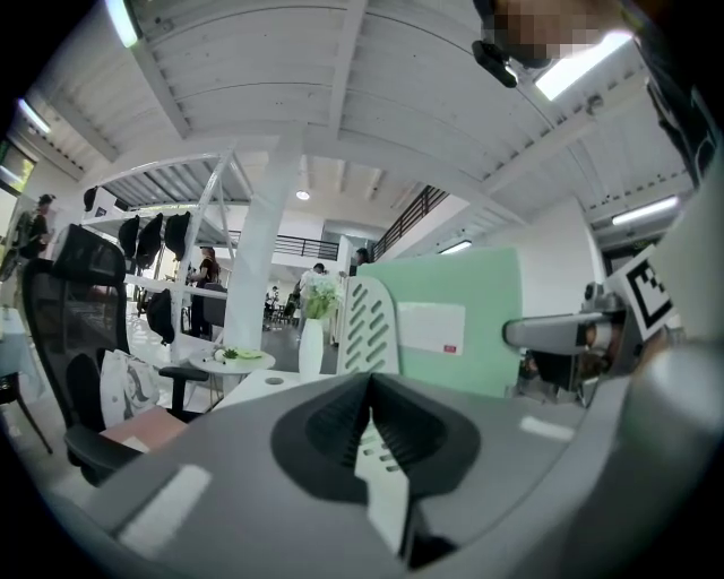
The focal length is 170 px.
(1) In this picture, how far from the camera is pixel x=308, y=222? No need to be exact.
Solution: I'd say 666 cm.
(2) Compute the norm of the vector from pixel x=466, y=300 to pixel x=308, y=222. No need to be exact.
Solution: Just about 749 cm.
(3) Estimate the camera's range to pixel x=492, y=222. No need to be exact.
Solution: I'd say 269 cm.
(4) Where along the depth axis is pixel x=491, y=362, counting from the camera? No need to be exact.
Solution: Approximately 15 cm.
